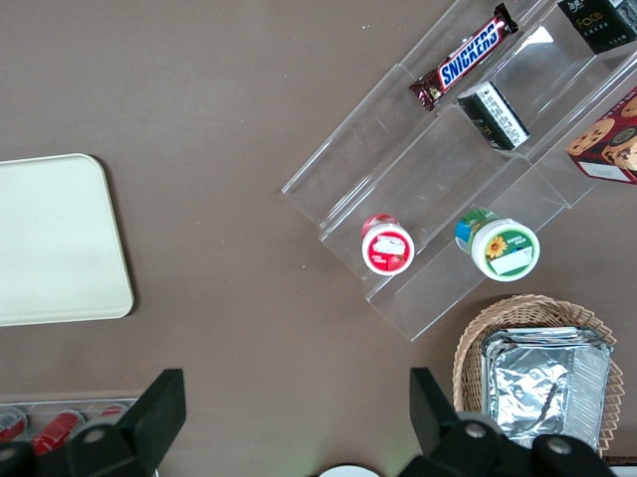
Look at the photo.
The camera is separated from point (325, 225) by 580 millimeters.
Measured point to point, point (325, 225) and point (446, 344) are 276 millimeters apart.
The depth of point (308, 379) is 647 millimeters.
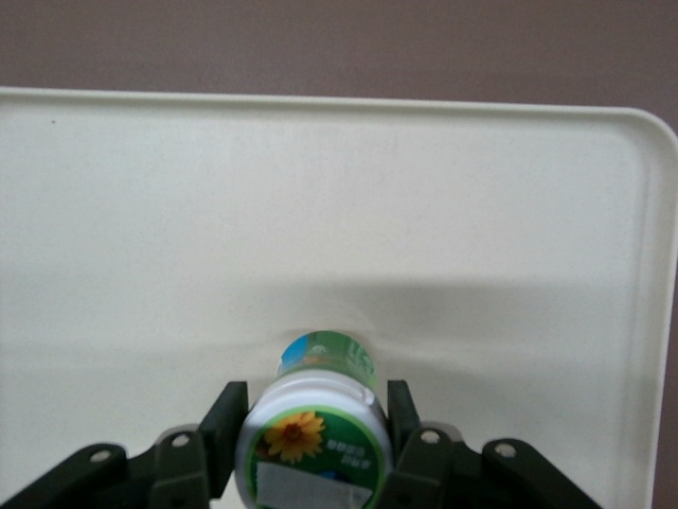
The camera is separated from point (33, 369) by 224 millimeters.
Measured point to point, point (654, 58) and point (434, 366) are 202 millimeters apart.
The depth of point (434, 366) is 227 millimeters.
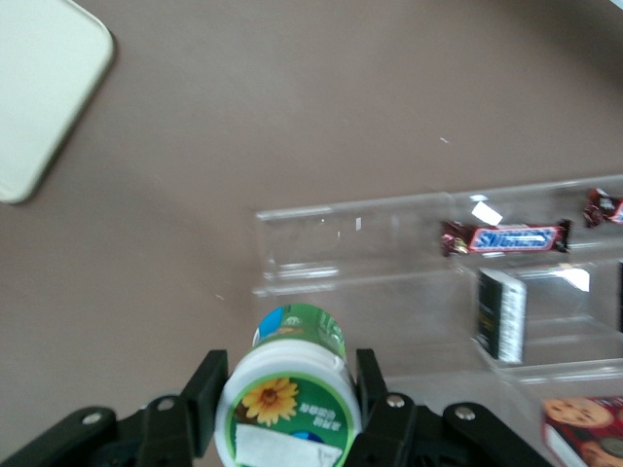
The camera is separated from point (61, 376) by 515 millimeters.
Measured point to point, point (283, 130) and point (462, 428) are 424 millimeters apart.
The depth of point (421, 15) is 450 millimeters.
